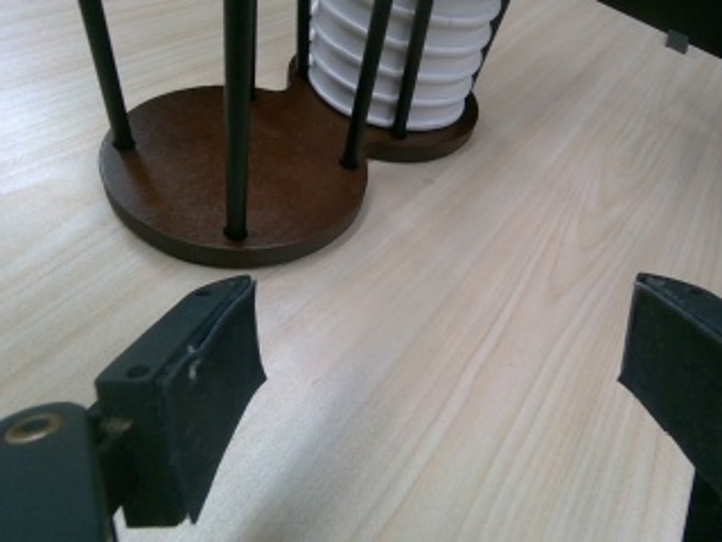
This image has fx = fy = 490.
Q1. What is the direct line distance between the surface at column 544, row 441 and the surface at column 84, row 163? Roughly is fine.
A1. About 0.21 metres apart.

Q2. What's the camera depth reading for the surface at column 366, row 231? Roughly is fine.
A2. 0.21 metres.

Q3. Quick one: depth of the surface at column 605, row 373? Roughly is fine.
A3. It's 0.19 metres away.

